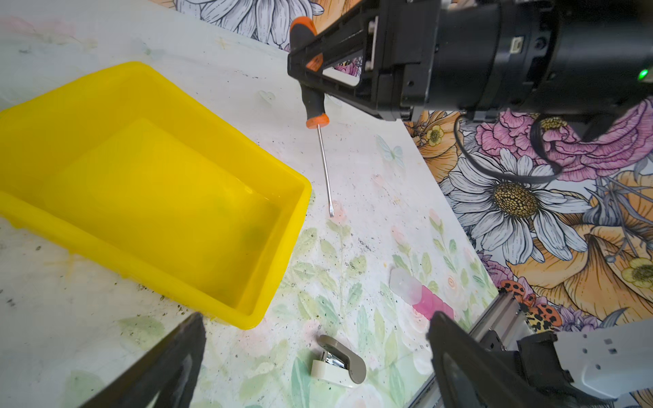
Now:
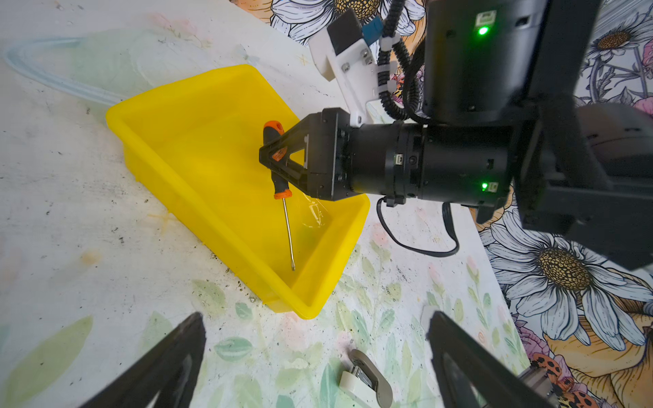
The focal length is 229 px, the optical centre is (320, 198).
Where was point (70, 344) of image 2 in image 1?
out of view
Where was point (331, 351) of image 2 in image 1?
[298, 344]
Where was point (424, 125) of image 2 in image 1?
moved
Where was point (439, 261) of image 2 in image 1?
[402, 222]
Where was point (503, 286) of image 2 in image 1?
[467, 228]
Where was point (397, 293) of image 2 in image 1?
[362, 265]
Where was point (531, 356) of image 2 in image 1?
[499, 284]
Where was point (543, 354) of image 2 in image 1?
[509, 280]
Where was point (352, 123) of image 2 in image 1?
moved
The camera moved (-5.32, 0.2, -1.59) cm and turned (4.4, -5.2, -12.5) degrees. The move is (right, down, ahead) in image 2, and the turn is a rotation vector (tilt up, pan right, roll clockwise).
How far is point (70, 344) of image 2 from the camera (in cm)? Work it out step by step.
Same point in image 1: out of view, so can't triangulate
Depth ≈ 17.1 cm
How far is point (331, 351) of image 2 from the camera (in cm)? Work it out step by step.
Same point in image 1: (298, 344)
Lens distortion: small, but non-square pixels can throw off triangulation
Depth ≈ 28.5 cm
